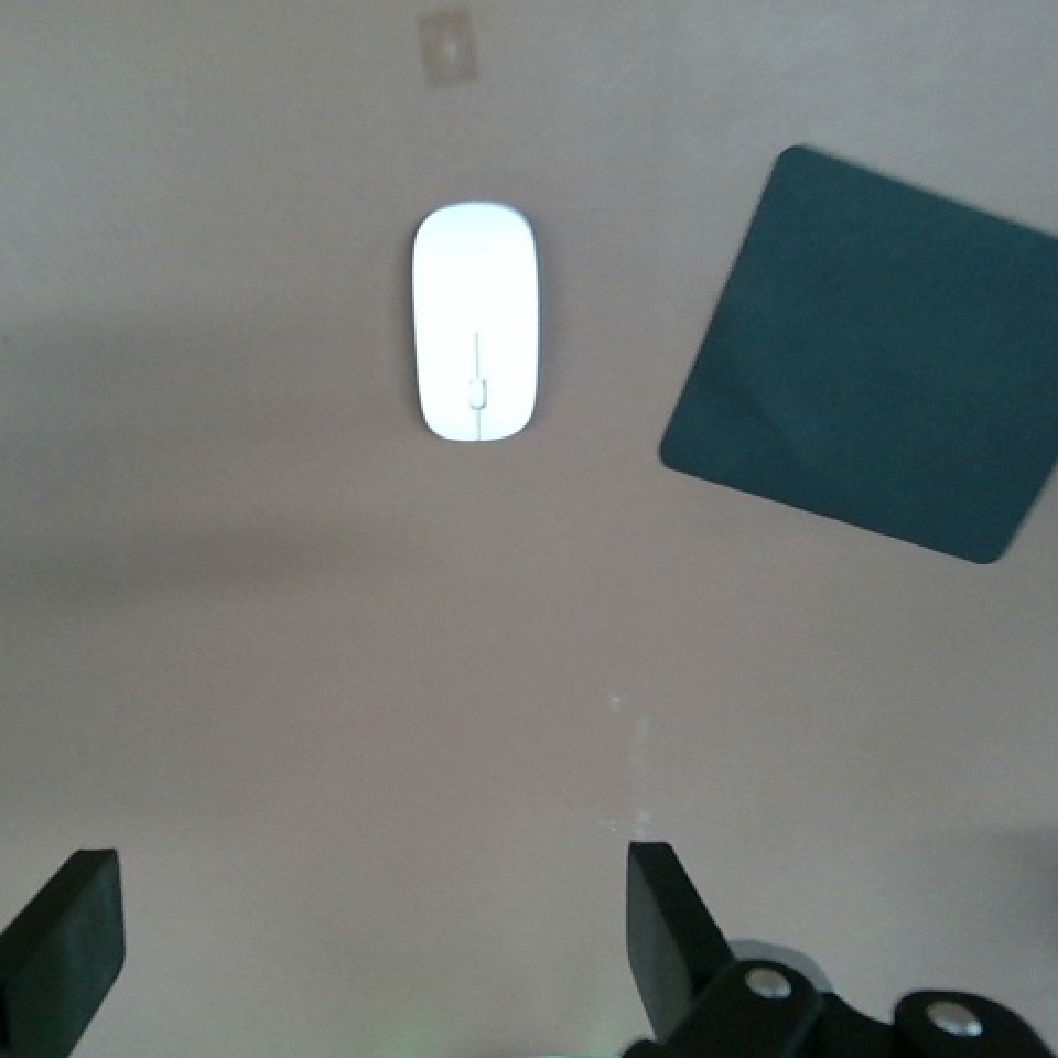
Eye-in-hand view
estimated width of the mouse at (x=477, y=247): 5.9 centimeters
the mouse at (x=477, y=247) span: 11.3 centimeters
